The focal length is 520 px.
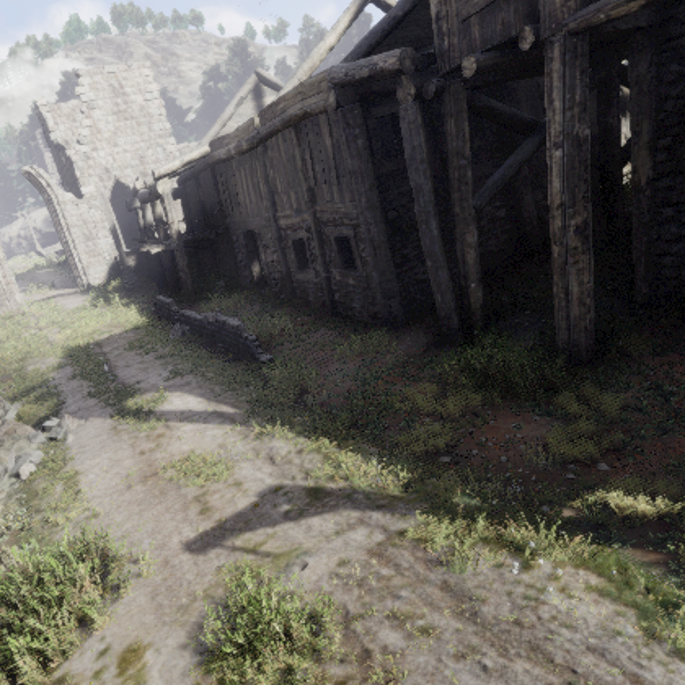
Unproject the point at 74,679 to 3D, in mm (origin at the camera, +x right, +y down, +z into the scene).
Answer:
(-2557, 3198, 4621)

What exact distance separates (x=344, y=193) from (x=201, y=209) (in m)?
11.4

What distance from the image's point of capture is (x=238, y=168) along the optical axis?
58.3ft

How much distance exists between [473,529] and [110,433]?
23.4 feet

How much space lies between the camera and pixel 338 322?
1403cm

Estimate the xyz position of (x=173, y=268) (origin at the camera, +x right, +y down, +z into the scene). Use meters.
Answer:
(-7.32, -3.19, 21.71)

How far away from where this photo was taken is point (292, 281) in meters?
16.6

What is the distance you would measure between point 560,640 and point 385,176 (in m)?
10.4

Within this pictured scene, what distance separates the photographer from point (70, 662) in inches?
189

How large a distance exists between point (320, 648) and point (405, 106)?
30.1ft

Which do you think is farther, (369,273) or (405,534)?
(369,273)

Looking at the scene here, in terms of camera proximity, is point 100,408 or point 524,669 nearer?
point 524,669

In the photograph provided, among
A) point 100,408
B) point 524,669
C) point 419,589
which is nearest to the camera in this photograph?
point 524,669

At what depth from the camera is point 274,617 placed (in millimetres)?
4665

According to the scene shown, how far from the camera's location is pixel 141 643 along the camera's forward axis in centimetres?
481

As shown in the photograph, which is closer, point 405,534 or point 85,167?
point 405,534

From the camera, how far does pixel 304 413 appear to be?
9092mm

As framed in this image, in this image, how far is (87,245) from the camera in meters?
27.8

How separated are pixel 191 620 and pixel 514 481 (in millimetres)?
3817

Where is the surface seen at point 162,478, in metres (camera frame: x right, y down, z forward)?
(-2.82, 2.11, 7.78)

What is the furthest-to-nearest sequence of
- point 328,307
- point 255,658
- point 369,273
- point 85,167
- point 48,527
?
point 85,167 → point 328,307 → point 369,273 → point 48,527 → point 255,658

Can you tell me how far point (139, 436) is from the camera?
364 inches

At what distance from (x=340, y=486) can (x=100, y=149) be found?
27.9 m
